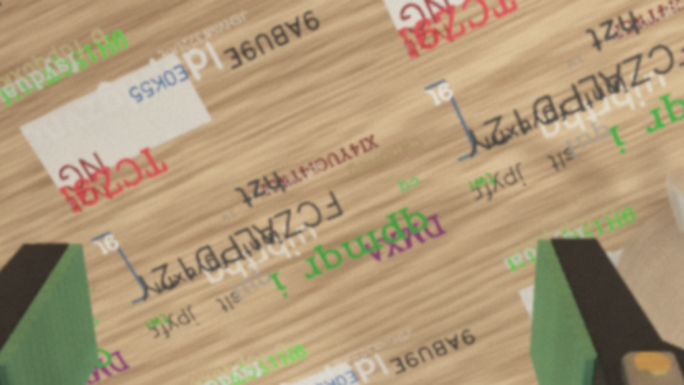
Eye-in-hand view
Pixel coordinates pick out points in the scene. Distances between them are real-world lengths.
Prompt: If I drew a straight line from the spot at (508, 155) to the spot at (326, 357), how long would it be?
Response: 12.9 cm

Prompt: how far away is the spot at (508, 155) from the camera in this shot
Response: 41.3 cm

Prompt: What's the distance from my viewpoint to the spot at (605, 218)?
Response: 42.2 cm

